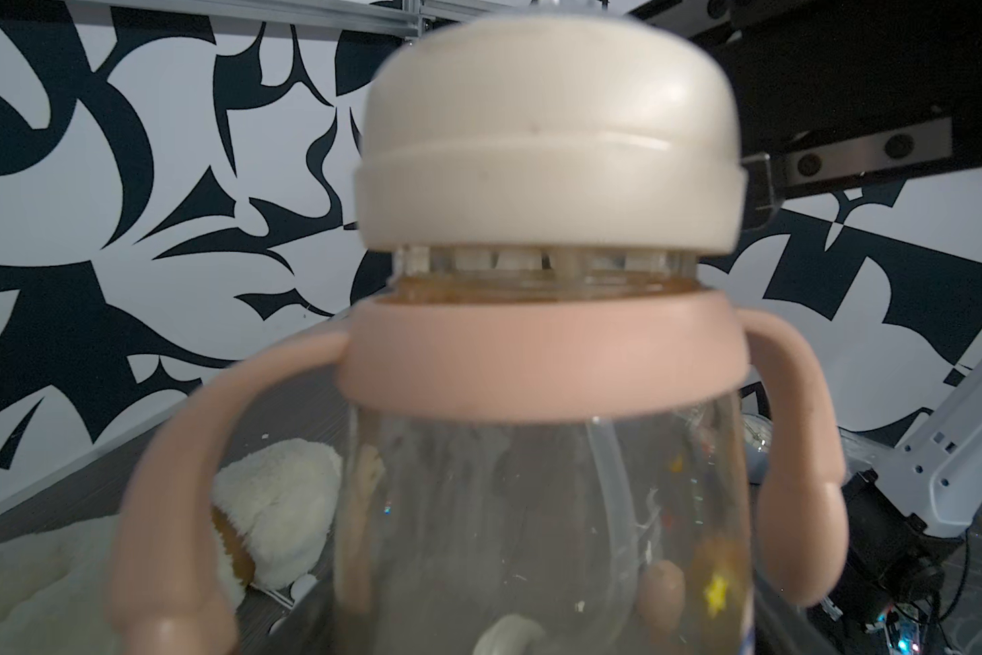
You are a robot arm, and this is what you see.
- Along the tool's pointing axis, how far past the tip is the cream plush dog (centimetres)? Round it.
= 10
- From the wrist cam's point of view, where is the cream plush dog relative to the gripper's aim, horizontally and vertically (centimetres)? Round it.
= 29 left, 16 down
